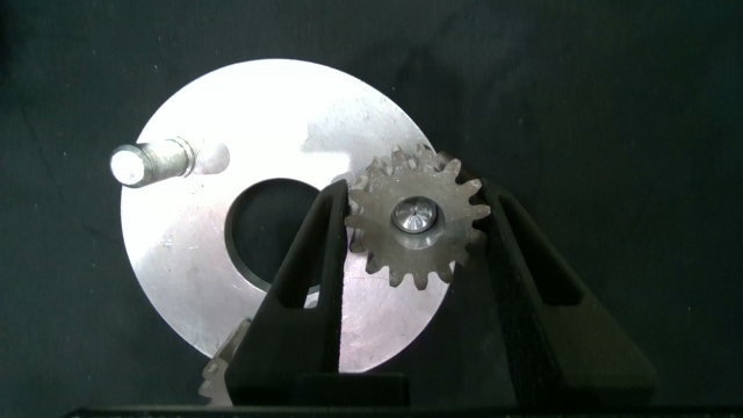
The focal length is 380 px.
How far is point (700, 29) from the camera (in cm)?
13.0
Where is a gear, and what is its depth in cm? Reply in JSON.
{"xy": [413, 213], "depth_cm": 11.3}
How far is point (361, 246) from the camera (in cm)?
10.9
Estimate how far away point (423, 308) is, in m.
0.157
